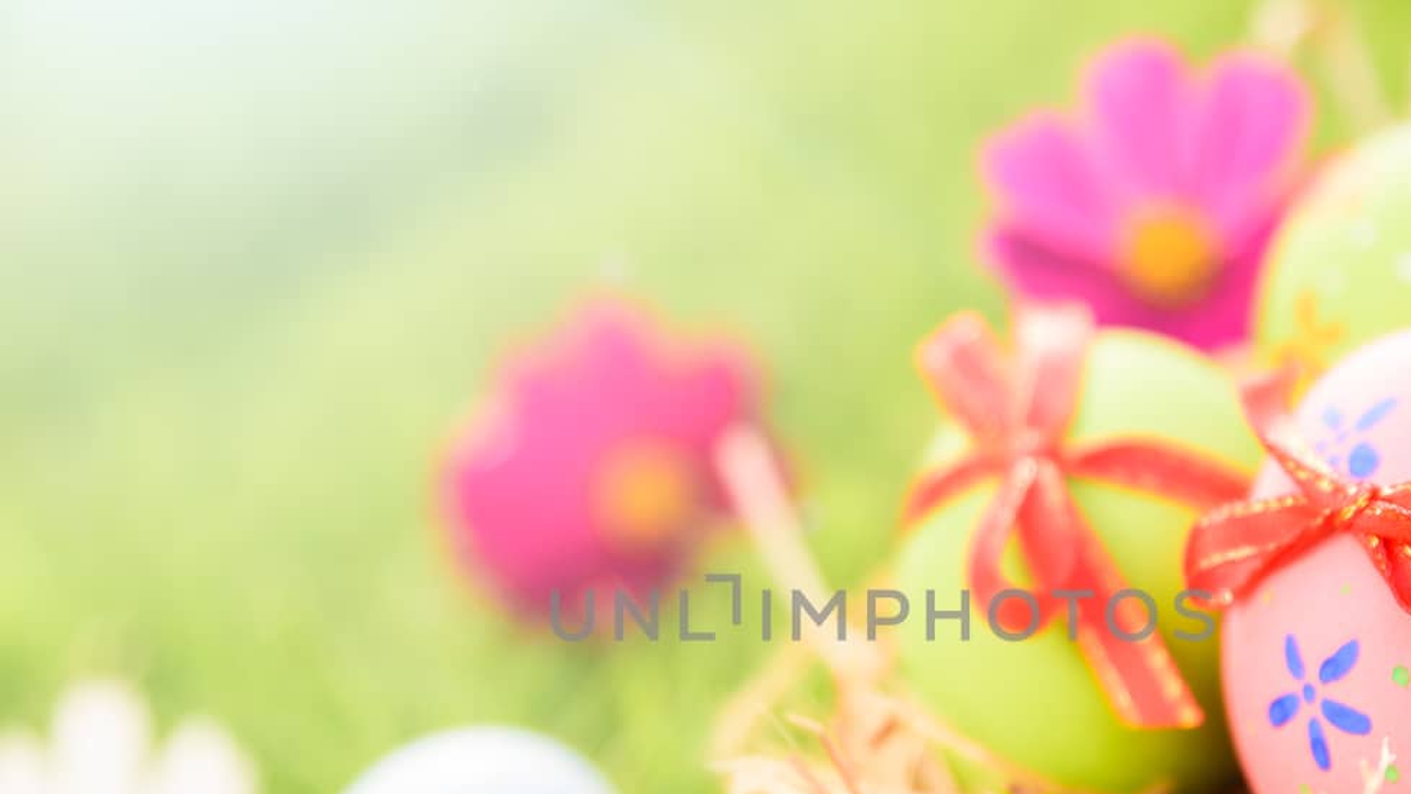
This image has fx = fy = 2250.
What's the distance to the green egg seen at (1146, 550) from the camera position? 26.5 centimeters
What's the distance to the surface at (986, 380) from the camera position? 27.4 centimeters
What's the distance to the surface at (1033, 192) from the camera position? 32.5 centimeters
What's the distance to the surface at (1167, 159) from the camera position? 32.7 centimeters
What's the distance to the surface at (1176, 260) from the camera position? 32.9 centimeters
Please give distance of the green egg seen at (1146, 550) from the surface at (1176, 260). 7.9 centimeters
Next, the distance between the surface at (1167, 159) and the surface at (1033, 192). 2.0 centimeters
